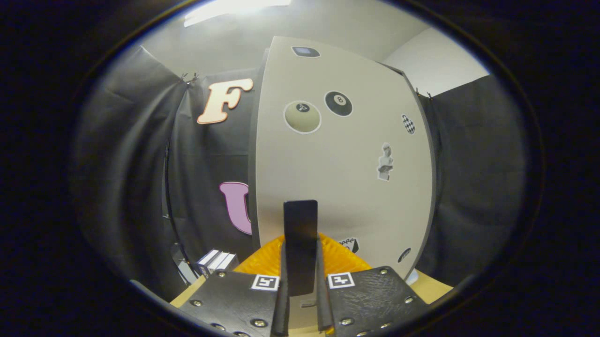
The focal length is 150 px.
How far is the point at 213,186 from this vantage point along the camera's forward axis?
0.595 m

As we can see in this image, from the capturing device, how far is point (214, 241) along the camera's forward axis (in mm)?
561

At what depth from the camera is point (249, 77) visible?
27.06 inches

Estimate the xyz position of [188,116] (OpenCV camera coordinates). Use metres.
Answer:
(-0.598, -0.345, 0.578)

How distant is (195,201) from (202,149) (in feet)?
0.917

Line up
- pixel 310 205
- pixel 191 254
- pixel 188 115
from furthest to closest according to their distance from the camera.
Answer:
pixel 188 115, pixel 191 254, pixel 310 205

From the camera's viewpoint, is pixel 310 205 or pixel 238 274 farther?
pixel 310 205

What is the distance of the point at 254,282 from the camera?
0.198ft

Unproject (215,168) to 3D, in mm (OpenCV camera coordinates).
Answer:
(-392, -32, 607)

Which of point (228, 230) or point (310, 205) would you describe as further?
point (228, 230)

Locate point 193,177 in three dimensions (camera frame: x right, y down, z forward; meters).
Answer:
(-0.497, 0.016, 0.569)

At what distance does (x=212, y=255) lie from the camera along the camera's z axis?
0.442 m

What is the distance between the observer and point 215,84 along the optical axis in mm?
622

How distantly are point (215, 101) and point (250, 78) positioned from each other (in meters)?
0.263

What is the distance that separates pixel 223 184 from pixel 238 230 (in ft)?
0.815

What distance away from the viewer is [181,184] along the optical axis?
0.543 meters

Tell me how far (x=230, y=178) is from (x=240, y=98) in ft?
1.559

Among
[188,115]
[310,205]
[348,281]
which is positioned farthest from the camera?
[188,115]

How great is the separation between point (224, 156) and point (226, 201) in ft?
0.771

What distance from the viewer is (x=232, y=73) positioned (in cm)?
66.9

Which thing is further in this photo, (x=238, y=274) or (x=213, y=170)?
(x=213, y=170)

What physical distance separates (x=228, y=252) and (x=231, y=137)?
618mm

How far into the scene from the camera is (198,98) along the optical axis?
0.599 metres
